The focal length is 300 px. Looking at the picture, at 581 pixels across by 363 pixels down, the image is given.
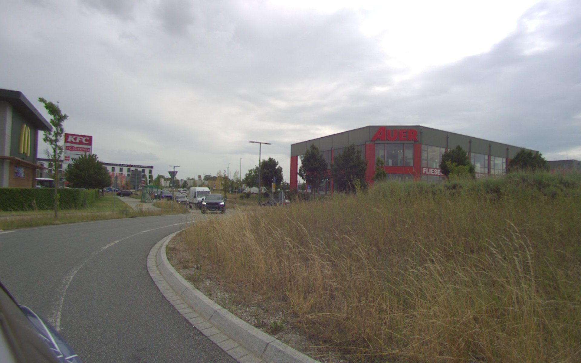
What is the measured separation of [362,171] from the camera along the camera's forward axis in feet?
128

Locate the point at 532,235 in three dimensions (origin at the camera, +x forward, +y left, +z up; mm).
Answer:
(4993, -4069, -892)

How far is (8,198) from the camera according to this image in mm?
20848

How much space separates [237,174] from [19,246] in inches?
2621

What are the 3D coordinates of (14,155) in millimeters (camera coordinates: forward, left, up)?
(28079, 25278, 2283)

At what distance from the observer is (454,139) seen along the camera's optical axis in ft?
164

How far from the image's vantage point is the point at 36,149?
36.0m

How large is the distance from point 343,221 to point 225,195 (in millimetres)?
54507

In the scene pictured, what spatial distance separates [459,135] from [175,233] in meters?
52.1

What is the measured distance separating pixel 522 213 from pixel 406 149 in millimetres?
53189

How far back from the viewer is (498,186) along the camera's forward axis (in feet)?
25.3

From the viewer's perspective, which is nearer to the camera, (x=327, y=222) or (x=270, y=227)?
(x=327, y=222)

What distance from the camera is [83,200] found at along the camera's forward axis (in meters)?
27.7

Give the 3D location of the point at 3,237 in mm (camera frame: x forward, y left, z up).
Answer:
(9648, 9026, -1789)

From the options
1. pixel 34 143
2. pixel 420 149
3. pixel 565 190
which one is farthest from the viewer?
pixel 420 149

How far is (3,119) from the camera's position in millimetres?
25529

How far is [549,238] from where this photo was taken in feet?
16.1

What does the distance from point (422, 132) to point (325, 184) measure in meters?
18.2

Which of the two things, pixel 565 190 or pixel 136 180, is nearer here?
pixel 565 190

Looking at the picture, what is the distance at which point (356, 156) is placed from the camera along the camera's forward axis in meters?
48.4

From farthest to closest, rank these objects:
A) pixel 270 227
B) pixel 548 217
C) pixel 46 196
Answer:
pixel 46 196 > pixel 270 227 > pixel 548 217

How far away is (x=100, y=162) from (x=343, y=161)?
34905mm

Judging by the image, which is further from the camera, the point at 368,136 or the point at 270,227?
the point at 368,136
